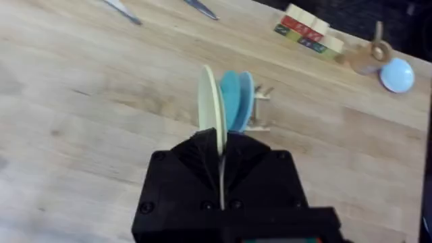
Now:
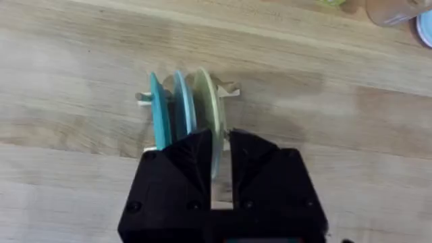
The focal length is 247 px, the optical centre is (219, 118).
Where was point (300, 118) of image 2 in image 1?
[307, 120]
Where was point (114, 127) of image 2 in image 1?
[191, 106]
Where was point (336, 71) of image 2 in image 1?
[330, 95]
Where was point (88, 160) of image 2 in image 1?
[172, 123]
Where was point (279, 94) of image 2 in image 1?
[294, 103]
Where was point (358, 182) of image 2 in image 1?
[343, 170]
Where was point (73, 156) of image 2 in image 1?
[163, 119]
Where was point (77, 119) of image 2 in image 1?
[171, 97]
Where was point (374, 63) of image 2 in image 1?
[354, 94]
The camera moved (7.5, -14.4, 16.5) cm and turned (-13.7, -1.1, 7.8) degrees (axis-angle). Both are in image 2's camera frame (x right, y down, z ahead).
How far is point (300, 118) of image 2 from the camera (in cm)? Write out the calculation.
In image 1: (307, 120)
Lens distortion: small
With the camera's turn undone = (307, 120) rotated by (13.7, 1.1, -7.8) degrees = (311, 47)
Shift in y = 47 − 118 = -71 px
Pixels from centre = 47 − 118 = -71 px
Depth = (focal length × move down − pixels from centre × move ahead) / shift = (247 × (-14.4) − (-71) × 16.5) / (-71) = (-3556.8 − (-1171.5)) / (-71) = -2385.3 / (-71) = 33.6 cm
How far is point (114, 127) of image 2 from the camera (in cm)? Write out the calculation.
In image 1: (191, 106)
Lens distortion: small
With the camera's turn undone = (191, 106) rotated by (13.7, 1.1, -7.8) degrees = (189, 49)
Shift in y = 49 − 127 = -78 px
Pixels from centre = 49 − 118 = -69 px
Depth = (focal length × move down − pixels from centre × move ahead) / shift = (247 × (-14.4) − (-69) × 16.5) / (-78) = (-3556.8 − (-1138.5)) / (-78) = -2418.3 / (-78) = 31.0 cm
